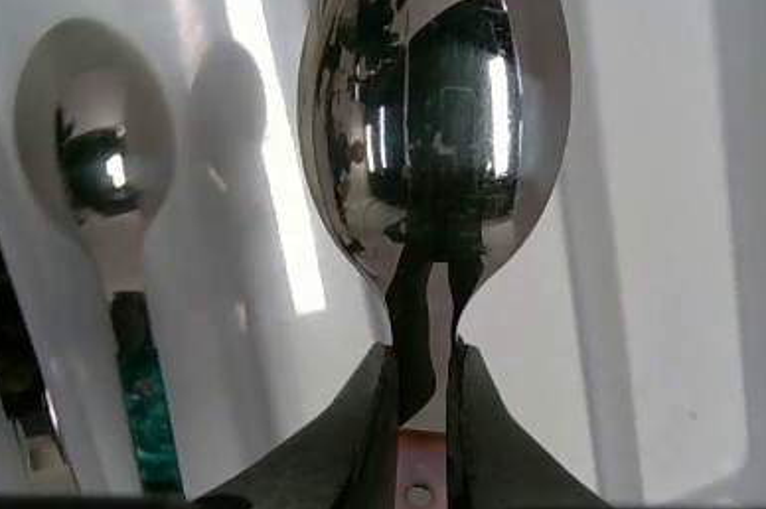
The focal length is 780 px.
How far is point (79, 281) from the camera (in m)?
0.228
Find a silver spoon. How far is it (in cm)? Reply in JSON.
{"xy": [435, 54], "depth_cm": 13.5}
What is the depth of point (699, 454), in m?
0.346
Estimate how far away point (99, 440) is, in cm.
24.1
